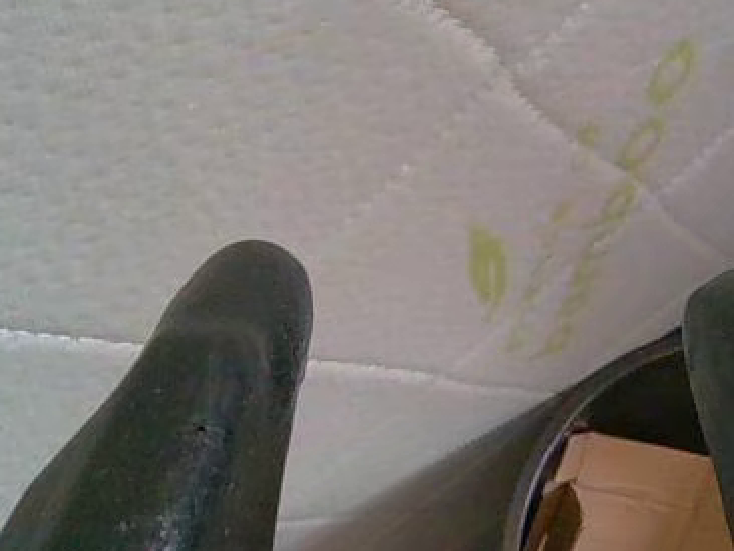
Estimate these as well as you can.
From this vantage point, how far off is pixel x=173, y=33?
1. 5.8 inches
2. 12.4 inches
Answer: 1.
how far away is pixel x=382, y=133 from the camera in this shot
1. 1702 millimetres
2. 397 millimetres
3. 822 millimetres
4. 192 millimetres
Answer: 4.
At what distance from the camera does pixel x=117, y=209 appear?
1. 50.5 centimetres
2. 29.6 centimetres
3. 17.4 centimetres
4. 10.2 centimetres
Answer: 3.
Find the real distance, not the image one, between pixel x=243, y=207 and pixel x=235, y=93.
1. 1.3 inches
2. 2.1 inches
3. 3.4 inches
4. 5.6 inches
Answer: 1.
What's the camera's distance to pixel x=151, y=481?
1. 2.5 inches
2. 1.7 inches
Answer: 1.
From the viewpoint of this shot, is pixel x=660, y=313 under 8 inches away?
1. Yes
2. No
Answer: 2.
